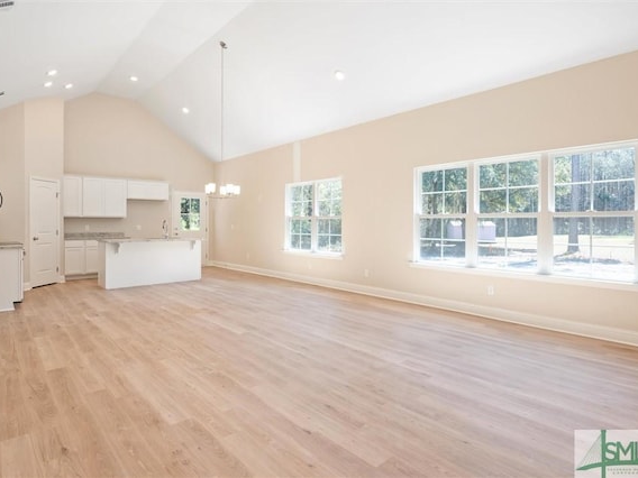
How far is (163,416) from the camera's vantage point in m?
2.33

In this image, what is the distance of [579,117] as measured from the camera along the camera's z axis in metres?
4.00

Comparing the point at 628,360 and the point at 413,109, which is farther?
the point at 413,109

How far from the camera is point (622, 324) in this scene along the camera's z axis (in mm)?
3737

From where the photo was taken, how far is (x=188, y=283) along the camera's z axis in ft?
24.8

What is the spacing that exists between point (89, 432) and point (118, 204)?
7.59m

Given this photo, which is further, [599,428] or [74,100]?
[74,100]

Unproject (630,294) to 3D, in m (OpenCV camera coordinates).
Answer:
(3.11, 0.55, 3.69)

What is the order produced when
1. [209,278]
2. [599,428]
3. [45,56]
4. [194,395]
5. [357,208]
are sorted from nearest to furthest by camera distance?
[599,428] < [194,395] < [45,56] < [357,208] < [209,278]

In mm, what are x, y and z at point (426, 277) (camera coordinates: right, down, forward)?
(1570, 566, 5498)

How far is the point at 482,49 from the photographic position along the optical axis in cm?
423

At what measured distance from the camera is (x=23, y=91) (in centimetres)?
616

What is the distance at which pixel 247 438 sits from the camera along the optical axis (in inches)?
82.2

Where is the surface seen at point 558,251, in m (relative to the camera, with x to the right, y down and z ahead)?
(2.76, 0.15, 4.28)

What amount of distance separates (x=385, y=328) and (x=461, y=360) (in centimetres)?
114

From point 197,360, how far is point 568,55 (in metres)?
4.79

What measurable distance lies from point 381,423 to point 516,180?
3.67 m

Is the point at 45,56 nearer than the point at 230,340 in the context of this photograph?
No

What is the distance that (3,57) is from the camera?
439 centimetres

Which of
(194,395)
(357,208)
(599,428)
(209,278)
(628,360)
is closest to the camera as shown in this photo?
(599,428)

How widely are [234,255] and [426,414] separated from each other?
8.14 metres

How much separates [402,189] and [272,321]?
2.81 metres

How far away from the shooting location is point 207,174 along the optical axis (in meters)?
10.5
